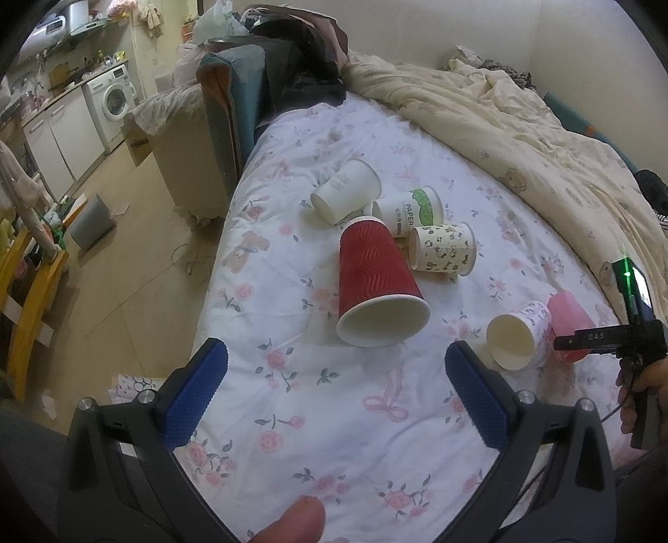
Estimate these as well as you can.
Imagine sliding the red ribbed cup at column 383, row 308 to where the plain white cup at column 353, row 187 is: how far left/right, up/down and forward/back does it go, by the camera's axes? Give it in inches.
0.7 inches to the left; 5.5 inches up; 4.2 inches forward
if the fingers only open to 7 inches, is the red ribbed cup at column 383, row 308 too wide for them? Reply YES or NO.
NO
